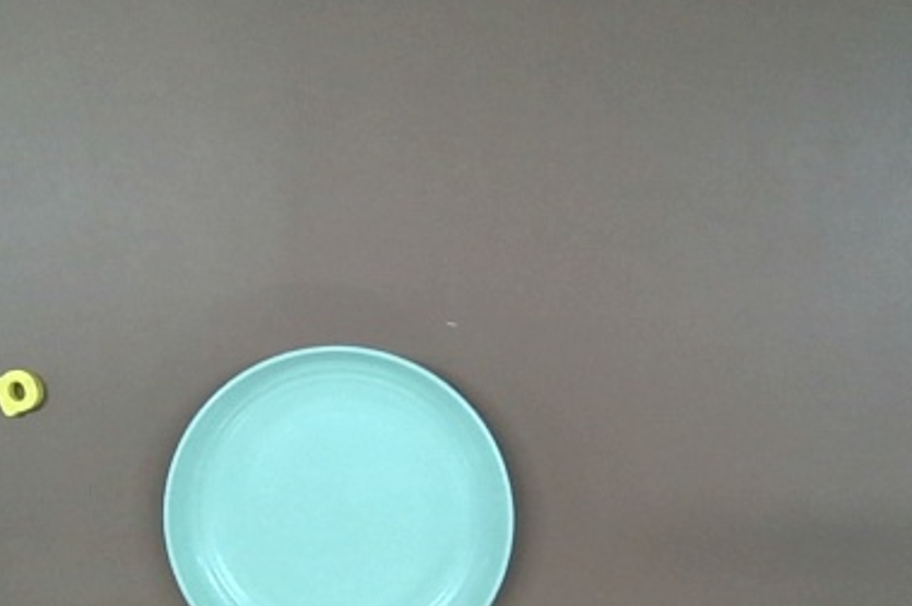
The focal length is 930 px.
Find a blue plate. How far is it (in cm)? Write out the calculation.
Position in the image: (338, 498)
Edges: (164, 517), (513, 517)
Apparent size = 513 - 164 = 349 px
Actual size ≈ 19.9 cm
Depth = focal length · actual size / apparent size = 930 · 19.9 / 349 = 53.0 cm
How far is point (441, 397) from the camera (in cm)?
52.3
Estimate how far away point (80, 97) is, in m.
0.529
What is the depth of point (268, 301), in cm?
53.9
